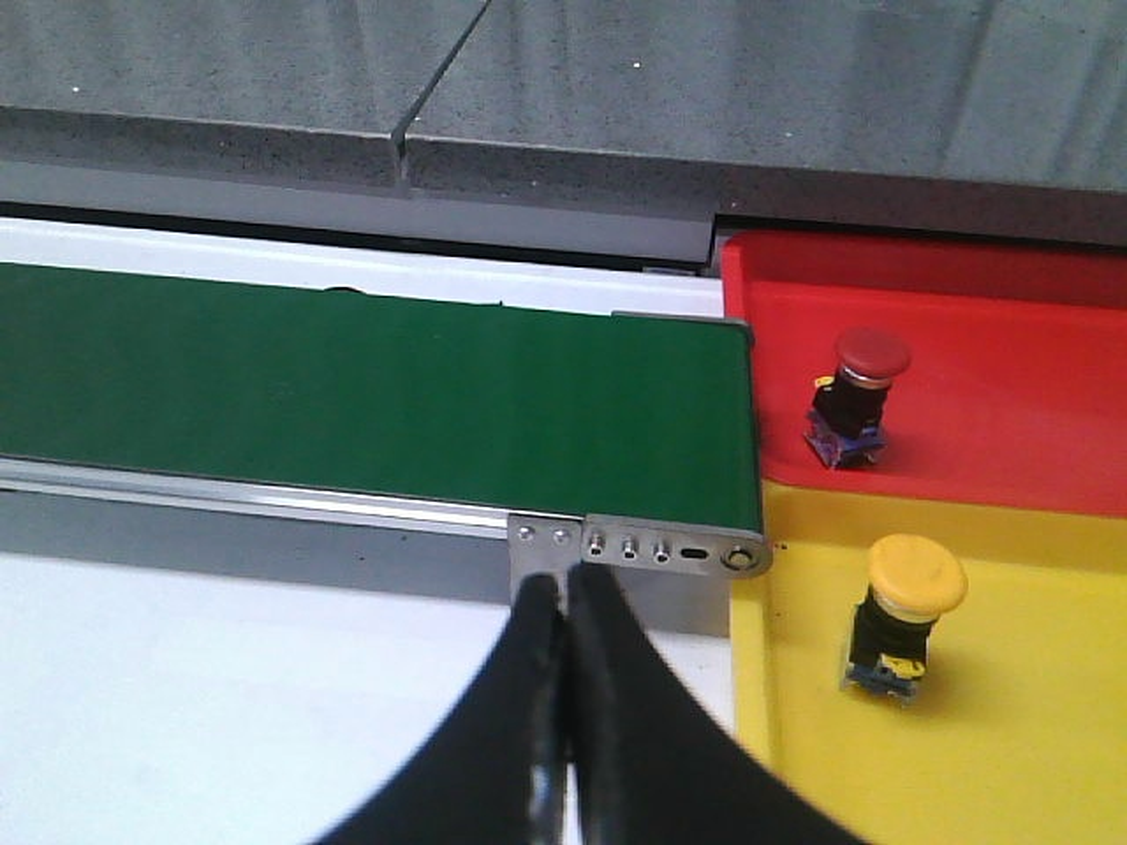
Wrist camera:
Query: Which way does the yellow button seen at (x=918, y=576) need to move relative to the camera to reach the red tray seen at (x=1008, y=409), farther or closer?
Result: farther
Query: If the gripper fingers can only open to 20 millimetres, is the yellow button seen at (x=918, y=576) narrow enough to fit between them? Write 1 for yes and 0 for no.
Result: 0
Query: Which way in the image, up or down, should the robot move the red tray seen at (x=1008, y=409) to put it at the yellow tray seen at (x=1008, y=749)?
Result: down
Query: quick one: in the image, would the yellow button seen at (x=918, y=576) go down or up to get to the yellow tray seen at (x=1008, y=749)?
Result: down
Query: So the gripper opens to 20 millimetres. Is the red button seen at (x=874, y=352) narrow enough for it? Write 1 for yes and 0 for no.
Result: 0
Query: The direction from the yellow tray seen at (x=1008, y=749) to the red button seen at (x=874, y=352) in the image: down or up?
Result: up
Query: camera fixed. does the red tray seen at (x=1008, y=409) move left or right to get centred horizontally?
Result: left
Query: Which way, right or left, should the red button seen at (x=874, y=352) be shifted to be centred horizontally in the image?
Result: left
